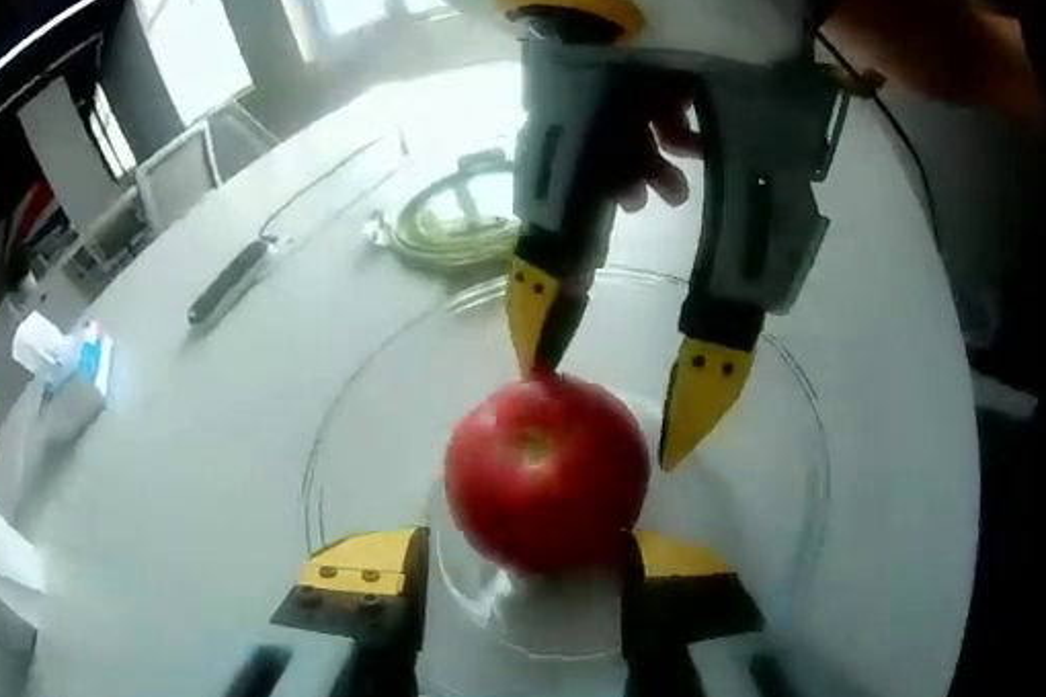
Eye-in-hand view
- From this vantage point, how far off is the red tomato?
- 12 cm
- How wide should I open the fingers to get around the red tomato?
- 6 cm
